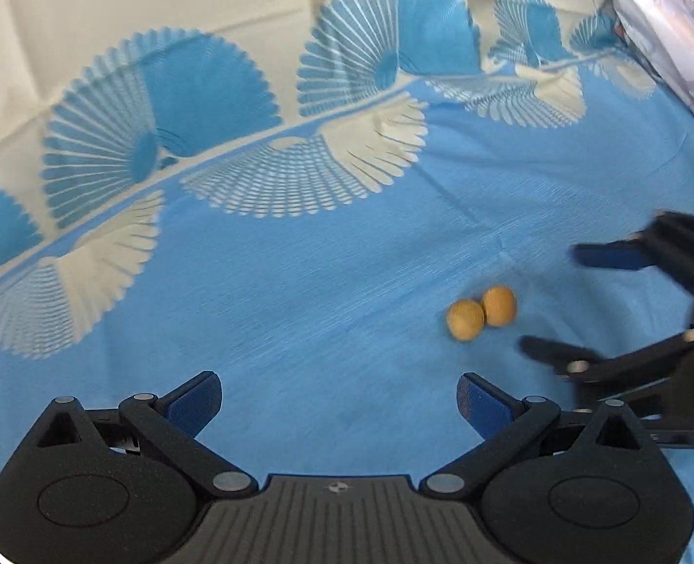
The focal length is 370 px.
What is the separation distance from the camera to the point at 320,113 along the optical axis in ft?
1.225

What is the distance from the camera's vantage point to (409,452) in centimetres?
18.8

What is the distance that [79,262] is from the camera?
285mm

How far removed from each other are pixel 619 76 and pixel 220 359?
724 millimetres

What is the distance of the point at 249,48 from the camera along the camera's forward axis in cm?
30.7

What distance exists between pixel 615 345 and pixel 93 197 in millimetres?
480

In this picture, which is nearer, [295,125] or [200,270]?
[200,270]

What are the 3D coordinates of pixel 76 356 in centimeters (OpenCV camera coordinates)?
(-22.5, 6.1, 23.7)

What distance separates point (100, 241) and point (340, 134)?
0.870 ft

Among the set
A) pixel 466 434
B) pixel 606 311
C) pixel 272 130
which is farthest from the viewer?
pixel 272 130

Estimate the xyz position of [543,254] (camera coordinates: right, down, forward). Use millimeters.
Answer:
(150, -21, 250)

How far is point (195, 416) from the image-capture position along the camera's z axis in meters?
0.109

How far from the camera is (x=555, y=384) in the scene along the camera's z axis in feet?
0.639

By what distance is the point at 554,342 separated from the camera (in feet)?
0.643

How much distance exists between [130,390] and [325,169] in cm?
25.1

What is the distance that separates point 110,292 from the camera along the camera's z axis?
0.271 metres

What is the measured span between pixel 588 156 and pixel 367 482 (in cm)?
40.4

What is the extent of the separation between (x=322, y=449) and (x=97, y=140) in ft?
1.119

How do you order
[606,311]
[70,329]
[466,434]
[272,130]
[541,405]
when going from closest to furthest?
[541,405] < [466,434] < [606,311] < [70,329] < [272,130]

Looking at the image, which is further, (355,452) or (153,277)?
(153,277)

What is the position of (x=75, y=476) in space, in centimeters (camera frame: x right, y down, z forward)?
(-5.3, 3.8, 4.8)

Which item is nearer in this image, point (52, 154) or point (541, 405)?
point (541, 405)

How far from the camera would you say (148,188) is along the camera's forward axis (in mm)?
330
